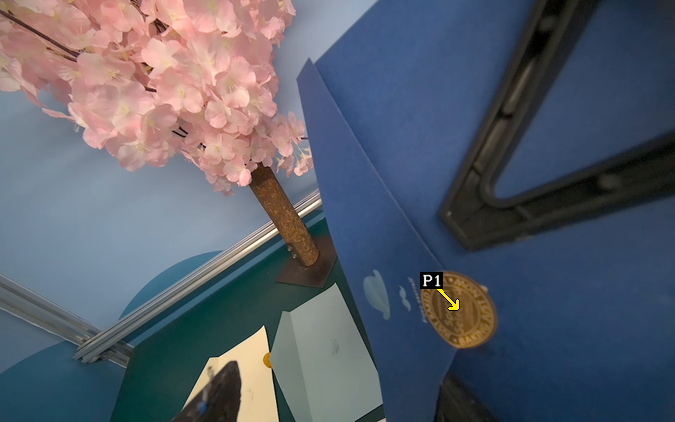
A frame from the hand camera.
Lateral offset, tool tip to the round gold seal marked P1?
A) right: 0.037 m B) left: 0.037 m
A
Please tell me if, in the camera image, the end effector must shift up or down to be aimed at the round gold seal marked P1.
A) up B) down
A
